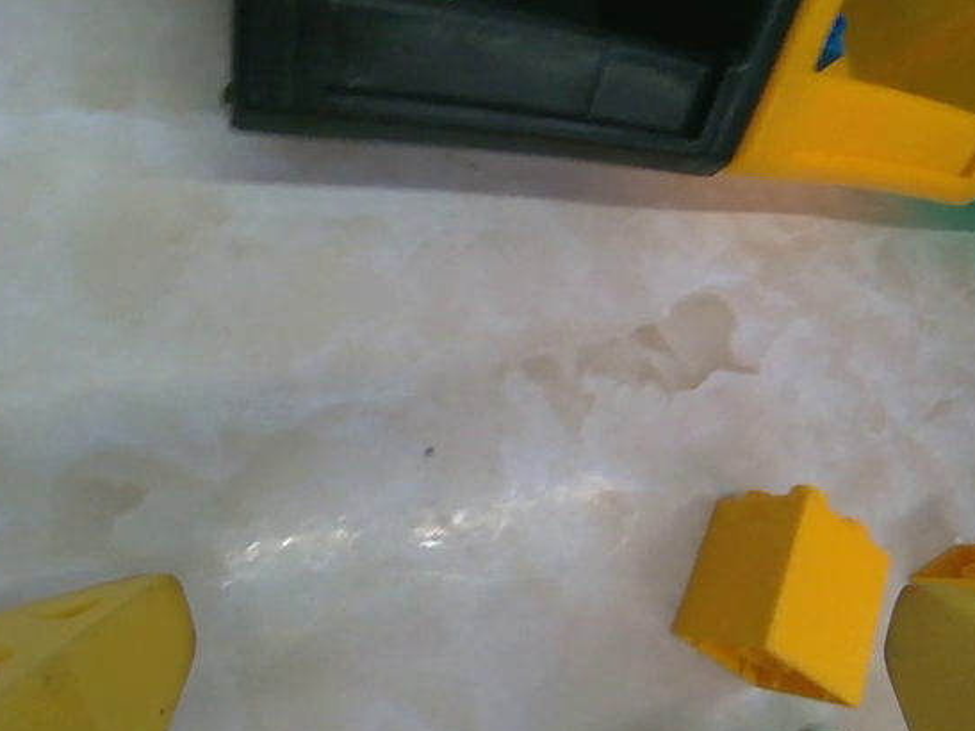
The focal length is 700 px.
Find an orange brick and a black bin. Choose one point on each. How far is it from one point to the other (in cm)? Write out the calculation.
Orange brick: at (786, 596), depth ≈ 15.5 cm
Black bin: at (492, 79), depth ≈ 14.2 cm
Difference in the image plane ≈ 12.7 cm
Depth difference = 15.5 - 14.2 = 1.3 cm
Straight-line distance = √(difference in the image plane² + depth difference²) = √(12.7² + 1.3²) = 12.8 cm
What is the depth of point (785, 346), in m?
0.220
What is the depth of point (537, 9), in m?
0.200
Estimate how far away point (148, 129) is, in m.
0.144
